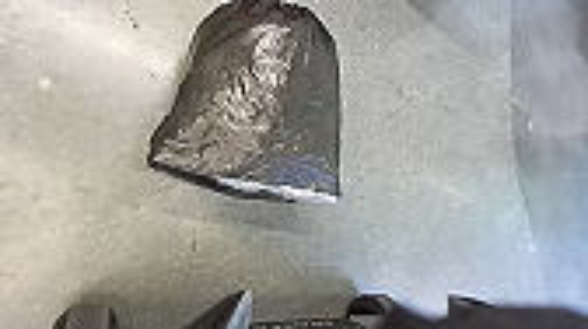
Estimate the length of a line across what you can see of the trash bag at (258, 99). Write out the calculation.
Real span ≈ 26.1 cm
Edges: (179, 95), (336, 103)
Apparent span = √((336 - 179)² + (103 - 95)²) = 157 px
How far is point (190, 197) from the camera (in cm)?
61.2
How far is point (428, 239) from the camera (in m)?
0.954
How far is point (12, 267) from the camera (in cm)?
48.1
